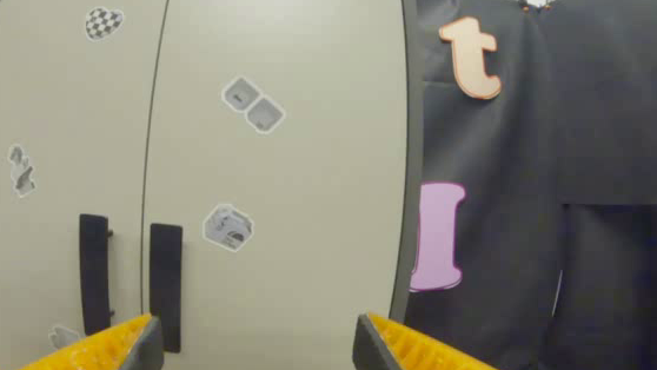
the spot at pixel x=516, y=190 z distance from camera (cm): 101
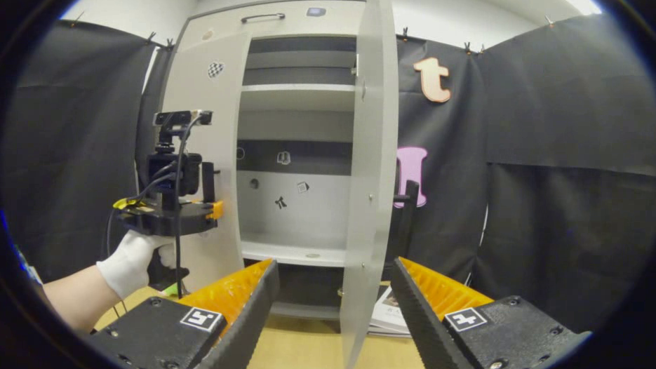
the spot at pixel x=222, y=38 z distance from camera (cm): 39
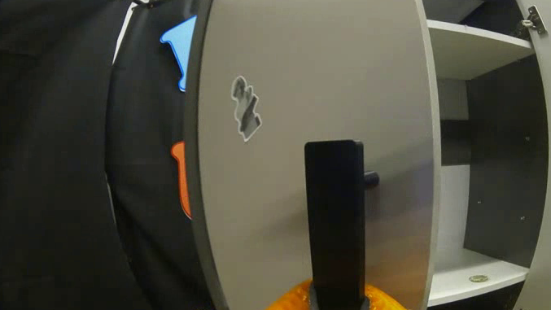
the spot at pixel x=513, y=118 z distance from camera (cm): 29
